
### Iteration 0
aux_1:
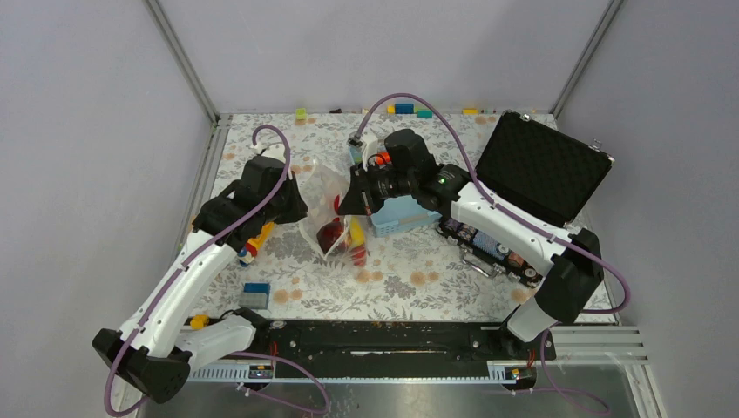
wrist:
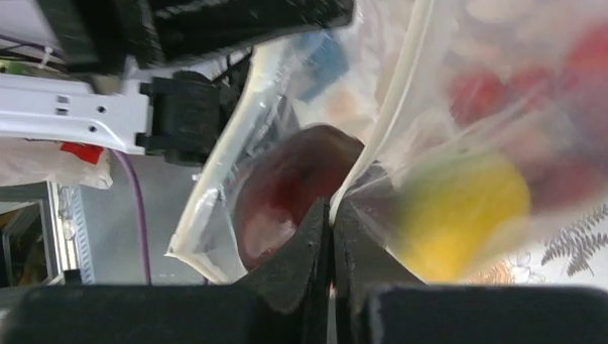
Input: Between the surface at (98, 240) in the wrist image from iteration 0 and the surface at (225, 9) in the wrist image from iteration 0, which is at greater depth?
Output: The surface at (98, 240) in the wrist image from iteration 0.

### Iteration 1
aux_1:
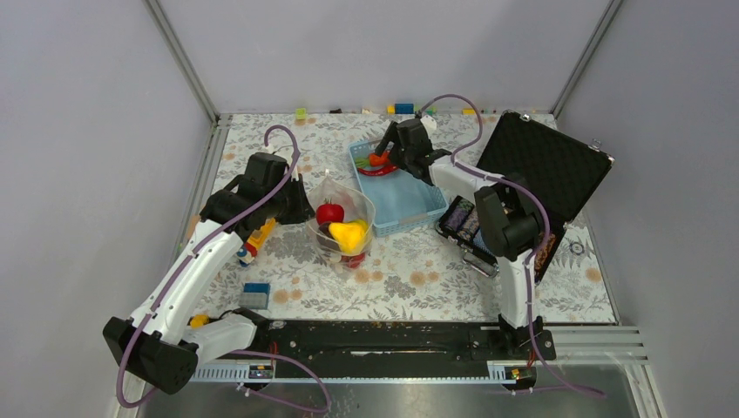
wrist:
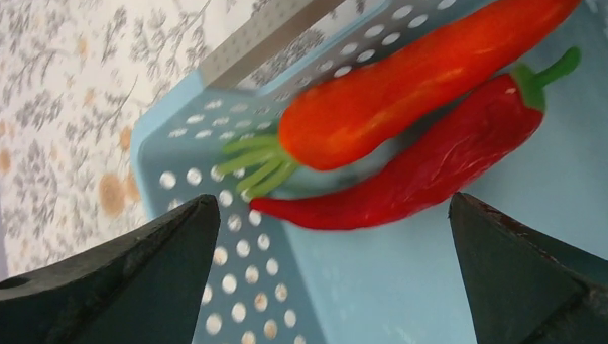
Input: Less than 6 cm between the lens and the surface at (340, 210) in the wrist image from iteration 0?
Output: No.
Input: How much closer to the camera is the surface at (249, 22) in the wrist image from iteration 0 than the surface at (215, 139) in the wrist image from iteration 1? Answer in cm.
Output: 7.2 cm.
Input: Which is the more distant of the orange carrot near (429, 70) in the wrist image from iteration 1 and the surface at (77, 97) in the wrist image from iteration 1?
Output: The surface at (77, 97) in the wrist image from iteration 1.
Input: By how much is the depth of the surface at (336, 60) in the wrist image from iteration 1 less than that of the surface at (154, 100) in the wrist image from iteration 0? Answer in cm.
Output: 20.7 cm.
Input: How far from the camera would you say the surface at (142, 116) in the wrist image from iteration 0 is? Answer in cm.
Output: Around 40.1 cm.
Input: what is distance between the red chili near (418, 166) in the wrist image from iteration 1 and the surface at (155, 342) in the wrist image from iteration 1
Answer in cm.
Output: Around 12.4 cm.
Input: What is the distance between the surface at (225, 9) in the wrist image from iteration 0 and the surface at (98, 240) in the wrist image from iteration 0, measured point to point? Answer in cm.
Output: Around 69.1 cm.
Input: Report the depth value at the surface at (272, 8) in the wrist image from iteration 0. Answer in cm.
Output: Around 16.6 cm.
